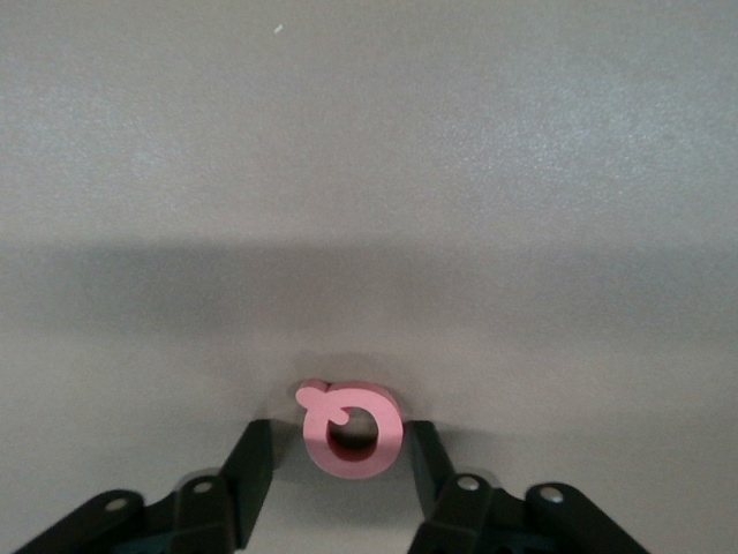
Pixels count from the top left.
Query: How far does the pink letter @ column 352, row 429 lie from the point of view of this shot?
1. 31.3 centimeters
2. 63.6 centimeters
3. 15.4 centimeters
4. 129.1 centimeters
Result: 3. 15.4 centimeters
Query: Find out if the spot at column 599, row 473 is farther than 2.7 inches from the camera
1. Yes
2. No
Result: 1. Yes
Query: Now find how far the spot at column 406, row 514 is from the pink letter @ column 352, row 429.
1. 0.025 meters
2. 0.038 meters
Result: 2. 0.038 meters
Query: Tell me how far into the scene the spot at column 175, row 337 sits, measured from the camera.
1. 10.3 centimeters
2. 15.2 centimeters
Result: 2. 15.2 centimeters
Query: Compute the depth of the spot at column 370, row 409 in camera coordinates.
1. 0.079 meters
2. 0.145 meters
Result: 2. 0.145 meters
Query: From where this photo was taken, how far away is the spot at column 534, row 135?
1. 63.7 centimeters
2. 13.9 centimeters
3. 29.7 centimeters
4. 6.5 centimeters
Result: 2. 13.9 centimeters
